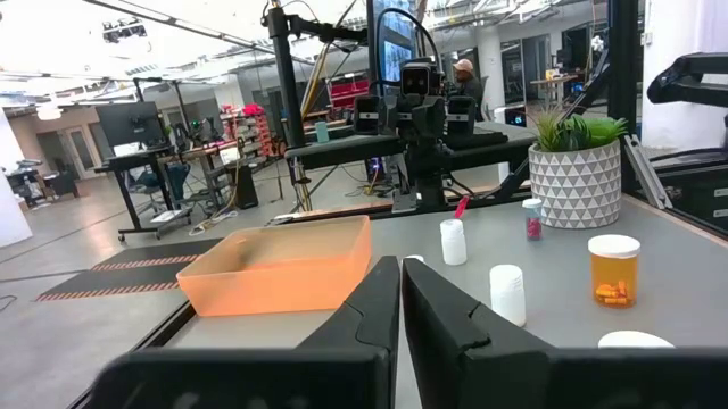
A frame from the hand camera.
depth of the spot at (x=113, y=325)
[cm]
189.9
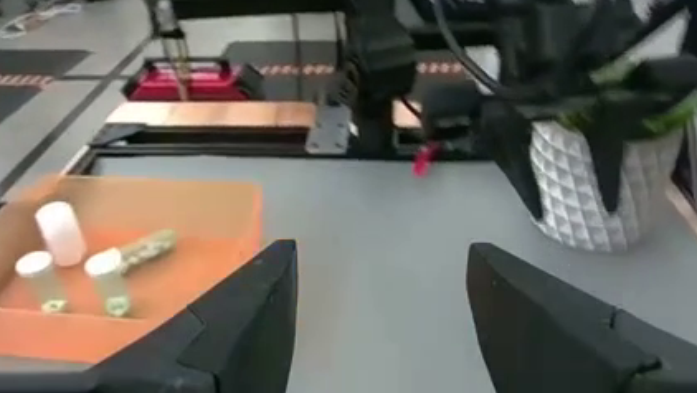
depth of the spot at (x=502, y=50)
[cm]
37.3
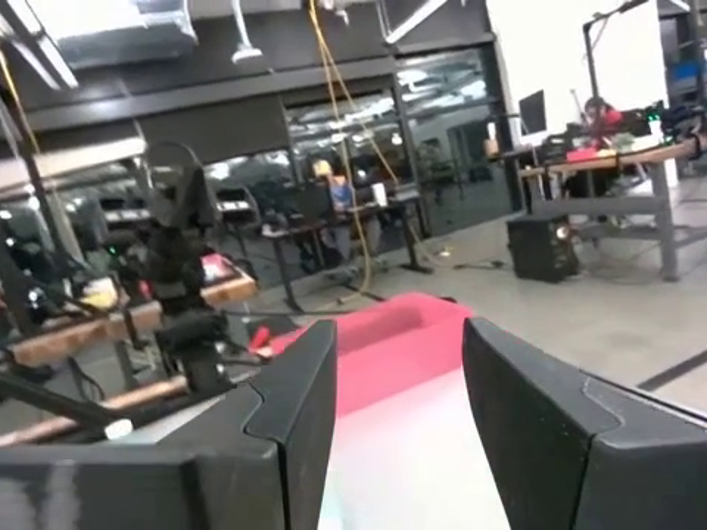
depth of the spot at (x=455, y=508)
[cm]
35.2
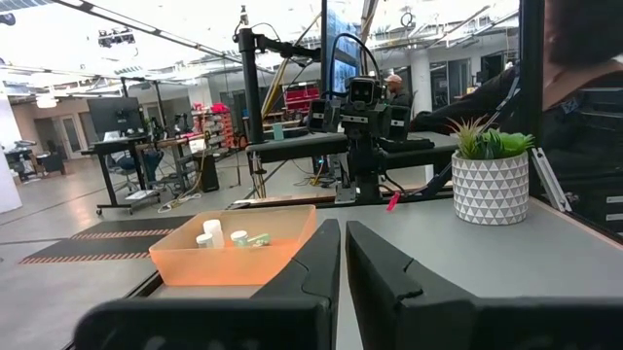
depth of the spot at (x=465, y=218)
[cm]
49.3
